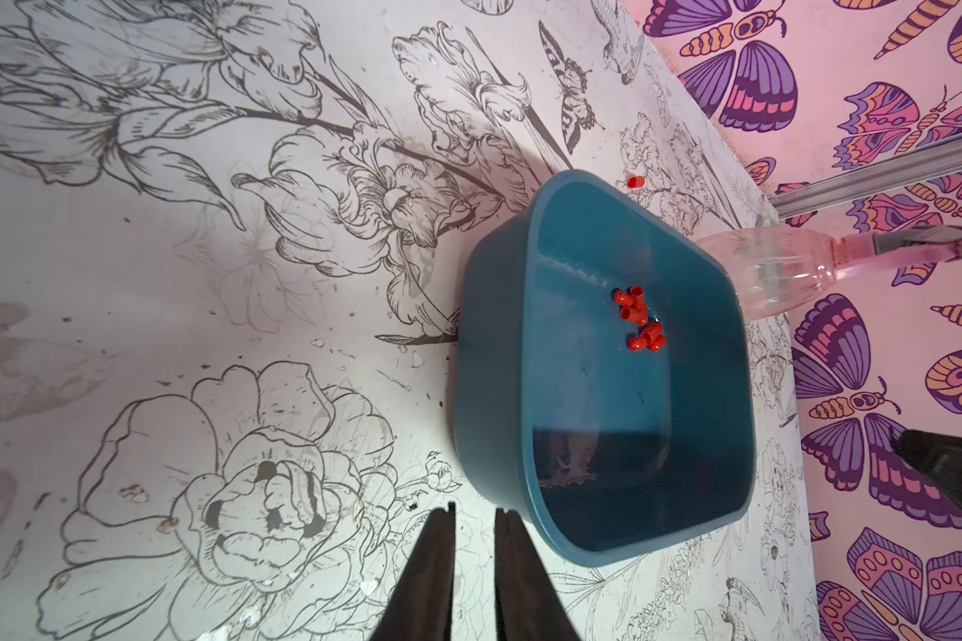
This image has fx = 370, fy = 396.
The distance separating the pink bottle from the fingertips is 36.1 cm.
